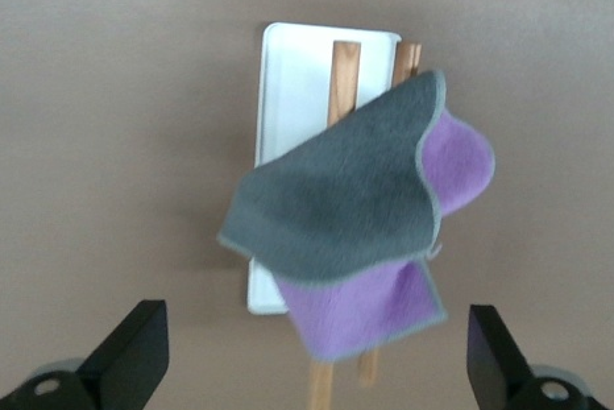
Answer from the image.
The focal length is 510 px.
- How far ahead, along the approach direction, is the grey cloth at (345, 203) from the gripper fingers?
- Approx. 12.1 centimetres.
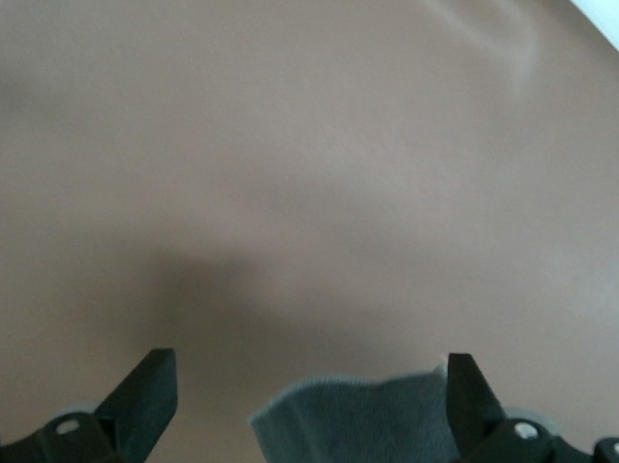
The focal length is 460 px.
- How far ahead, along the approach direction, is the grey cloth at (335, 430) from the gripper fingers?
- Approx. 5.5 centimetres.
